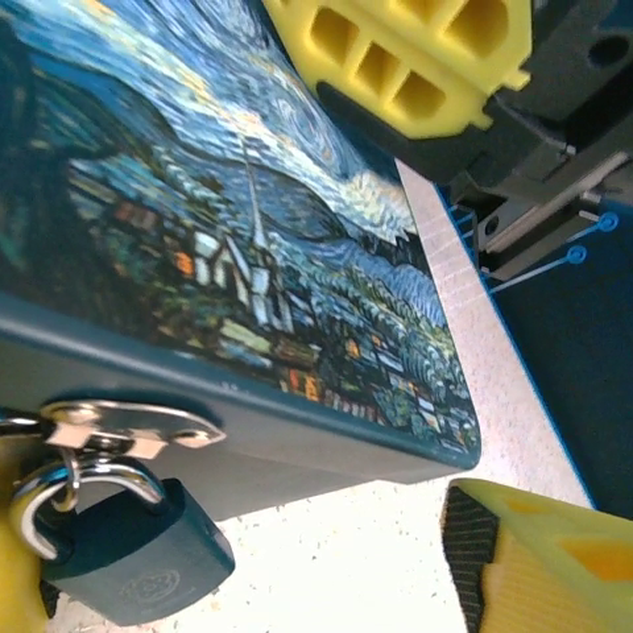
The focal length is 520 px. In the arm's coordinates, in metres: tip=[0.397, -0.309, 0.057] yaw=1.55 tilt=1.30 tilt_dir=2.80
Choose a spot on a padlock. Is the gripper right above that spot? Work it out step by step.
Padlock: pixel (136, 562)
Going straight down, the gripper lands at: (254, 504)
Gap right in the image ~ -0.022 m
Gap up in the image ~ -0.013 m
Image right, in the arm's axes = (cos(yaw), sin(yaw)) = (cos(1.55), sin(1.55)) = (0.021, 1.000)
Image up, in the arm's axes = (-sin(yaw), cos(yaw)) = (-1.000, 0.021)
Move = gap right * image right + gap up * image up = -0.022 * (0.021, 1.000) + (-0.013) * (-1.000, 0.021) = (0.013, -0.022) m
Goal = tip + move = (0.397, -0.309) + (0.013, -0.022) = (0.410, -0.331) m
Distance to move = sqrt(0.013**2 + (-0.022)**2) = 0.026 m
Lined up (within 0.02 m)? 0.026 >= 0.02, so no
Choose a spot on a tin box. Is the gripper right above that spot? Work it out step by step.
Tin box: pixel (220, 251)
Going straight down, the gripper lands at: (254, 504)
Gap right in the image ~ -0.038 m
Gap up in the image ~ 0.015 m
Image right, in the arm's axes = (cos(yaw), sin(yaw)) = (cos(1.55), sin(1.55)) = (0.021, 1.000)
Image up, in the arm's axes = (-sin(yaw), cos(yaw)) = (-1.000, 0.021)
Move = gap right * image right + gap up * image up = -0.038 * (0.021, 1.000) + 0.015 * (-1.000, 0.021) = (-0.016, -0.038) m
Goal = tip + move = (0.397, -0.309) + (-0.016, -0.038) = (0.381, -0.347) m
Distance to move = sqrt((-0.016)**2 + (-0.038)**2) = 0.041 m
Lined up (within 0.02 m)? 0.041 >= 0.02, so no
